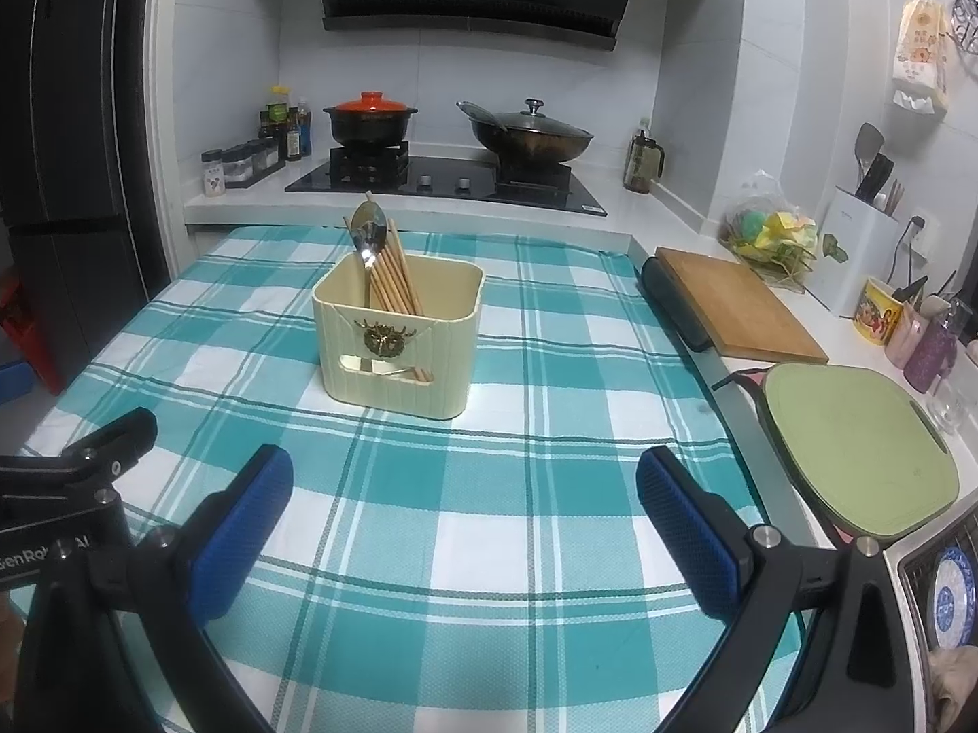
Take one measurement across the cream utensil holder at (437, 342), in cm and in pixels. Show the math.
Physical size ≈ 15.2 cm
Edge pixels: (316, 324), (475, 342)
Size in the image = sqrt((475 - 316)^2 + (342 - 324)^2) = 160 px
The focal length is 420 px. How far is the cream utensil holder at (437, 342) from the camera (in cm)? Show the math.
Depth = focal length * physical size / size in the image = 420 * 15.2 / 160 = 39.9 cm
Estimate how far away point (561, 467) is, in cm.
38.1
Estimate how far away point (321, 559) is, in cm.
27.8
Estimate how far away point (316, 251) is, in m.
0.733
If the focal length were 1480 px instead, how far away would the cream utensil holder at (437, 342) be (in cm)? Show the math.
Depth = focal length * physical size / size in the image = 1480 * 15.2 / 160 = 140.6 cm
